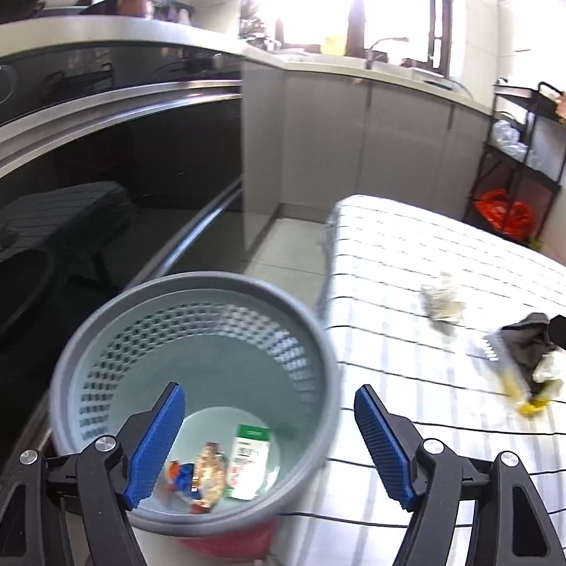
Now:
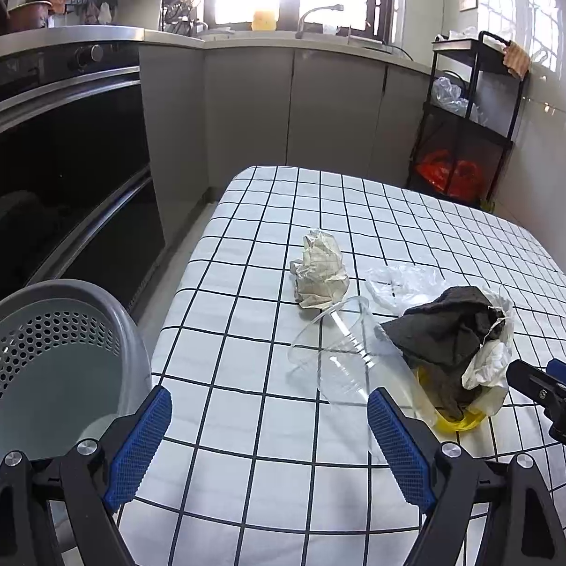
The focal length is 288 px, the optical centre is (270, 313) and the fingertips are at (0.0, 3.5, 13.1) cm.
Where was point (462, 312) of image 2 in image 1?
[538, 329]
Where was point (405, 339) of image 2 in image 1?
[502, 346]
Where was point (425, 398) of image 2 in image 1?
[514, 388]
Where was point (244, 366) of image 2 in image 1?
[402, 359]
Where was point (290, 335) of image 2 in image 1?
[428, 339]
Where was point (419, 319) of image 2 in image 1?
[510, 333]
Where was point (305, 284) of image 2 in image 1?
[439, 302]
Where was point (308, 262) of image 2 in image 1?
[441, 287]
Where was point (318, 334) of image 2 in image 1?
[445, 340]
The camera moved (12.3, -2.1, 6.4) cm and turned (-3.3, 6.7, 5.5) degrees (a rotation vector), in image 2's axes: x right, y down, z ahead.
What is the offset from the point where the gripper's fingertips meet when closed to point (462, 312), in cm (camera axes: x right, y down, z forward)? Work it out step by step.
Match in image 1: (538, 329)
Lens distortion: too large to triangulate
Depth: about 18.1 cm
Right of the camera: about 14.4 cm
Down from the camera: about -0.1 cm
Offset = (right, down, depth) - fingertips = (14.4, -0.1, 18.1) - (0.0, 3.5, 13.1) = (14.4, -3.6, 5.0) cm
Is that point where the fingertips would close? no
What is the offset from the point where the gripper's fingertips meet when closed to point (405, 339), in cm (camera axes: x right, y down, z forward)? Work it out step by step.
Match in image 1: (502, 346)
Lens distortion: too large to triangulate
Depth: about 19.7 cm
Right of the camera: about 10.0 cm
Down from the camera: about 2.0 cm
Offset = (right, down, depth) - fingertips = (10.0, 2.0, 19.7) - (0.0, 3.5, 13.1) = (10.0, -1.5, 6.6) cm
Is that point where the fingertips would close? no
